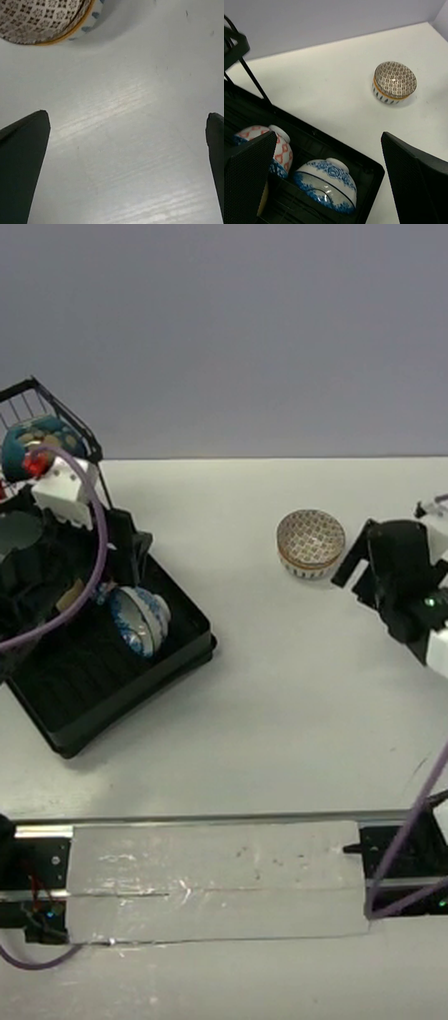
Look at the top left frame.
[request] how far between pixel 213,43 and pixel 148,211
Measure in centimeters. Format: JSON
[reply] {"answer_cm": 17.2}
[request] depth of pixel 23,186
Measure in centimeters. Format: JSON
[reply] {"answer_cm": 12.4}
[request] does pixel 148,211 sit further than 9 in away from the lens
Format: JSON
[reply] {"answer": true}
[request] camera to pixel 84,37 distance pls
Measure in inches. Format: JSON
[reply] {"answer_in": 12.5}
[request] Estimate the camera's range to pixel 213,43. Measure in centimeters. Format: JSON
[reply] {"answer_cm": 27.0}
